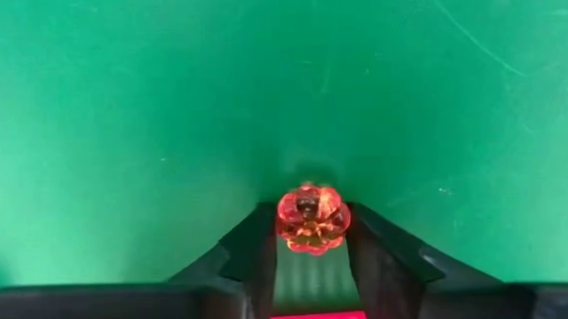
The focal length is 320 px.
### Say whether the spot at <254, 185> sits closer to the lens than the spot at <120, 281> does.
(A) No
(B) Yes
(B)

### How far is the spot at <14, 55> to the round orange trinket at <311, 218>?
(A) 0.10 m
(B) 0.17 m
(A)

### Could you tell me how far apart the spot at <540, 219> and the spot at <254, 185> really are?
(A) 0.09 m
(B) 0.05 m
(A)

